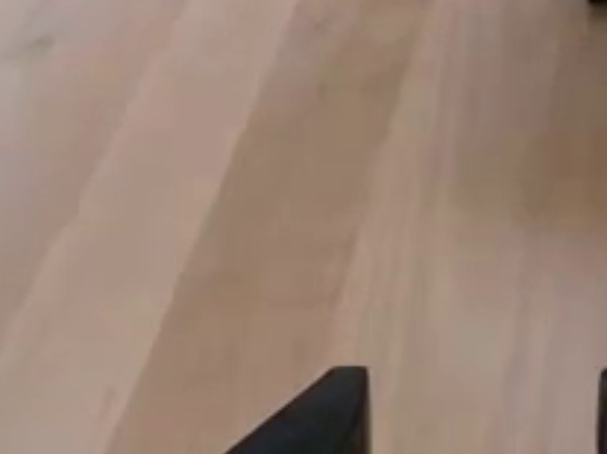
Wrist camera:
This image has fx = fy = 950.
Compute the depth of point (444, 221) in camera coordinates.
25.2 centimetres.
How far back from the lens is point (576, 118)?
26.2 centimetres.
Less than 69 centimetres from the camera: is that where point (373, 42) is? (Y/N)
Y.
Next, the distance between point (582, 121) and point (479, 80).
3.7 centimetres.
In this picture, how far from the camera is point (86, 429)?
24.4 centimetres.
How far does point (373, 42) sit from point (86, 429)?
15.1 centimetres.
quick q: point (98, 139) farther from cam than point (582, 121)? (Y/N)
Y.
